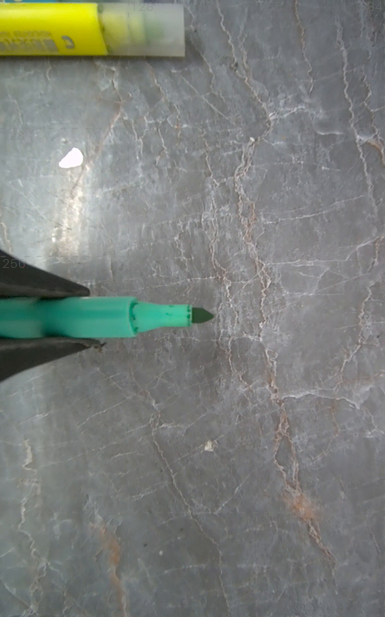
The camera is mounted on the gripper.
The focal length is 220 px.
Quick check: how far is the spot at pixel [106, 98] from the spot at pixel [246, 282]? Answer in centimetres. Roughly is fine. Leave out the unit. 11
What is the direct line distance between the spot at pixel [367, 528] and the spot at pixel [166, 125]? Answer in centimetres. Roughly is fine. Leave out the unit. 24
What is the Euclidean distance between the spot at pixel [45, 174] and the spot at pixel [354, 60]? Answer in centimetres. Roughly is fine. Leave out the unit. 16
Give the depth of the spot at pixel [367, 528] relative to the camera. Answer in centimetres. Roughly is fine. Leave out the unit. 12
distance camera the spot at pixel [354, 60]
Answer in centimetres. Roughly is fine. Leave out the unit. 11
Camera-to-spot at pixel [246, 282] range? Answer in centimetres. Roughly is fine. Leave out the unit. 11
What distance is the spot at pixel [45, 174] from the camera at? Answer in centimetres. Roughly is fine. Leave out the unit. 11
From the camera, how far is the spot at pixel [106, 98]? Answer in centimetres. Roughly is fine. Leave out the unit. 11
